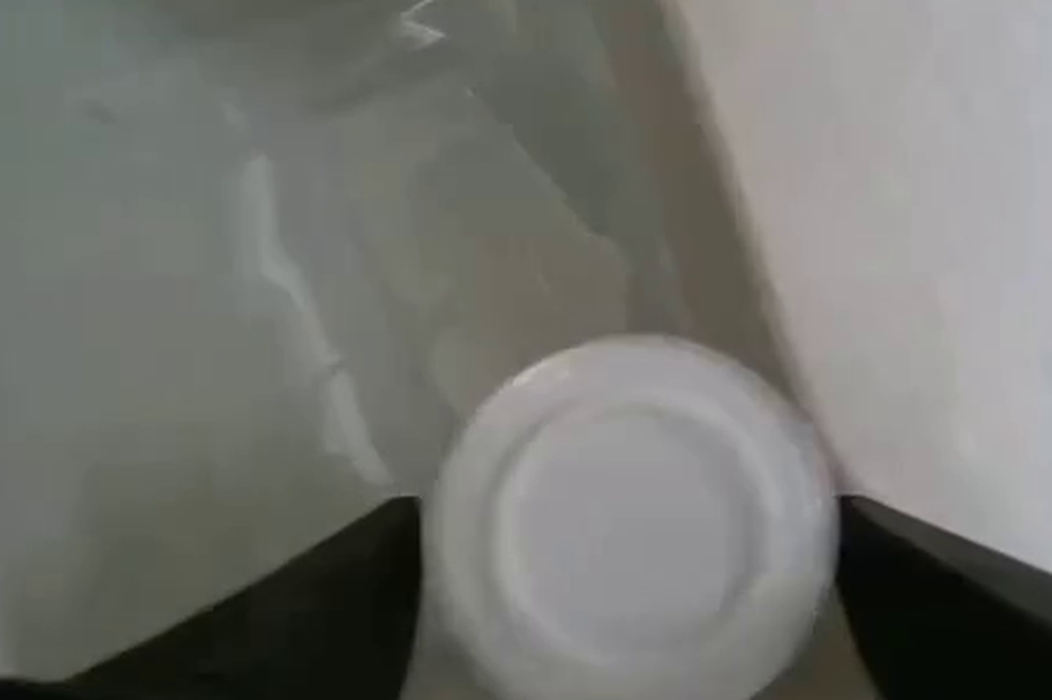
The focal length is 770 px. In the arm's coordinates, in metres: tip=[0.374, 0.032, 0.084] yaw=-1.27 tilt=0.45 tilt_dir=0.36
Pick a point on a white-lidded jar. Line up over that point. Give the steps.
White-lidded jar: pixel (626, 530)
Spot straight below the gripper: (632, 529)
Offset right in the picture ≈ -0.002 m
Offset up in the picture ≈ 0.002 m
Picture right, in the arm's axes = (cos(yaw), sin(yaw)) = (cos(-1.27), sin(-1.27)) = (0.296, -0.955)
Picture up, in the arm's axes = (-sin(yaw), cos(yaw)) = (0.955, 0.296)
Move = offset right × picture right + offset up × picture up = -0.002 × (0.296, -0.955) + 0.002 × (0.955, 0.296) = (0.001, 0.003) m
Goal = tip + move = (0.374, 0.032) + (0.001, 0.003) = (0.375, 0.035) m
Distance to move = √(0.001² + 0.003²) = 0.003 m
Lined up before moving (within 0.02 m)? 0.003 < 0.02, so yes
